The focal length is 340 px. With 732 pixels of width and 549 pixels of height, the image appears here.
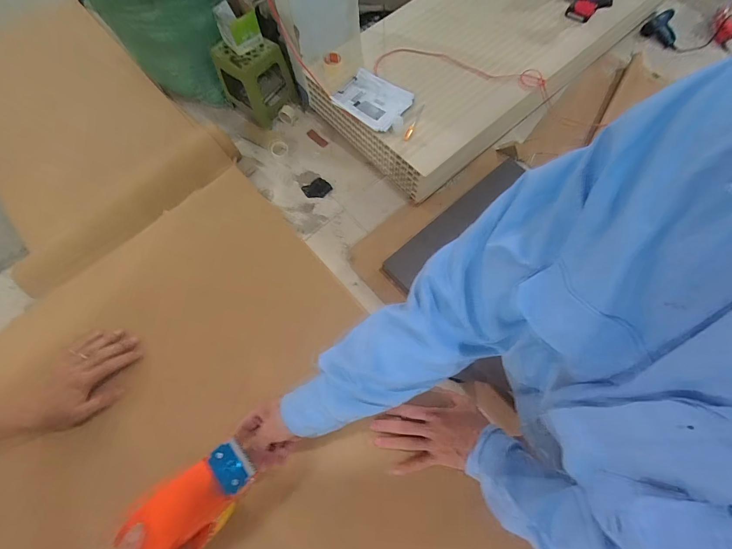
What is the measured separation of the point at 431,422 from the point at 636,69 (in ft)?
7.228

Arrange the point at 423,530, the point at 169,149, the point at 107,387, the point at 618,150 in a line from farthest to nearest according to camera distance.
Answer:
the point at 169,149, the point at 107,387, the point at 423,530, the point at 618,150

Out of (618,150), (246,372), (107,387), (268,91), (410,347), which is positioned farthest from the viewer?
(268,91)

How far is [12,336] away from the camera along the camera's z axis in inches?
23.61

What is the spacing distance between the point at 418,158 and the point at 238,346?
109.7 centimetres

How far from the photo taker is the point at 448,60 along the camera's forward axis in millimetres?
1700

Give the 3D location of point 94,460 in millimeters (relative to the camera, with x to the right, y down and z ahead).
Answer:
(-447, 306, 565)

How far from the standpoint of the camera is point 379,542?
1.663 feet

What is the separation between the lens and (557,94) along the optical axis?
5.950 ft

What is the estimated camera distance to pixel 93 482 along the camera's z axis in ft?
1.804

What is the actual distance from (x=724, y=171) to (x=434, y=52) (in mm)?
1833

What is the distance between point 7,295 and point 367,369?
182.1cm

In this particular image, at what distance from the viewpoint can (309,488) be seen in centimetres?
52.3

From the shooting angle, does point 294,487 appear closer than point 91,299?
Yes

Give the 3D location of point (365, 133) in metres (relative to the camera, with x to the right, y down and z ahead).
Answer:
(-0.002, -0.645, 1.566)

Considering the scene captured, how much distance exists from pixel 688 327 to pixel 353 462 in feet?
1.518

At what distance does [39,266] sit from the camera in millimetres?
1498

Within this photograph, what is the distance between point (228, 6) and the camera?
4.709 ft

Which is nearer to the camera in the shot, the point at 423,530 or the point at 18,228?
the point at 423,530

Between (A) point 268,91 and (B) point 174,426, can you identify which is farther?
(A) point 268,91

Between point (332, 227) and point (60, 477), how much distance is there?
1239mm

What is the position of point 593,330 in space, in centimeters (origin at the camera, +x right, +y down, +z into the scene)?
(18.6, 4.6, 28.1)

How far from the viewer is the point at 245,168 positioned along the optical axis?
1.666 m
